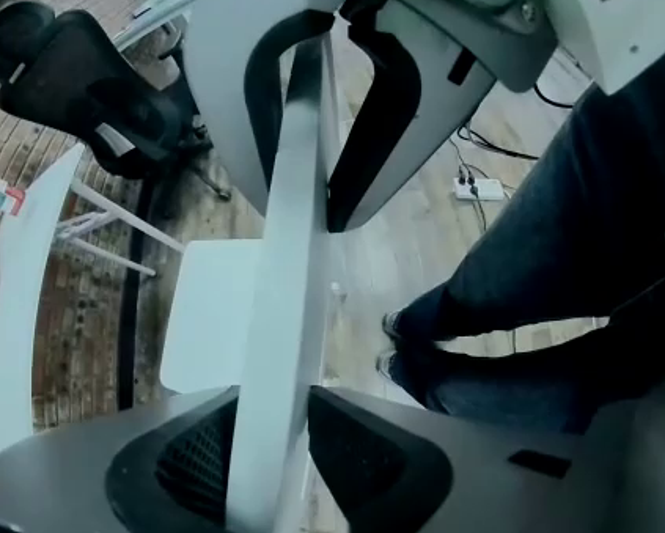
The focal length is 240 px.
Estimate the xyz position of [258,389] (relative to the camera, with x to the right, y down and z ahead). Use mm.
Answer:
(-21, 37, 64)

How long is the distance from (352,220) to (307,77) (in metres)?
0.077

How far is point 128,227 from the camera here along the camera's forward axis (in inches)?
38.96

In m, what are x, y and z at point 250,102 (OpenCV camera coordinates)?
(-0.026, -0.057, 0.070)

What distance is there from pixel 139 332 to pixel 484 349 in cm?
153.5

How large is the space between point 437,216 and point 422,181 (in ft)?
0.576

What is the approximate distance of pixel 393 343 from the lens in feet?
2.794

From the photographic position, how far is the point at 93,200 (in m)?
0.428

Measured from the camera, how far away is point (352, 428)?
6.9 cm

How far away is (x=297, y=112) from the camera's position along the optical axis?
0.100 meters

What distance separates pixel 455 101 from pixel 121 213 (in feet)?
2.645

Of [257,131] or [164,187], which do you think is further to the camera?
[164,187]

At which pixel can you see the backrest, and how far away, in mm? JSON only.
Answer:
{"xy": [294, 225], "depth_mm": 84}

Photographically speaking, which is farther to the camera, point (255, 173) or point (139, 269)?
point (139, 269)

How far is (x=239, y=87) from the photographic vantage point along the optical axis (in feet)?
0.207

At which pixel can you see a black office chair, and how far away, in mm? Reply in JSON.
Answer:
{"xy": [82, 84], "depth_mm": 354}

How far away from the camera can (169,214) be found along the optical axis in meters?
1.091

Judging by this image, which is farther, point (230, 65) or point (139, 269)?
point (139, 269)

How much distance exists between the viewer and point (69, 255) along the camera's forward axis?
2.042ft
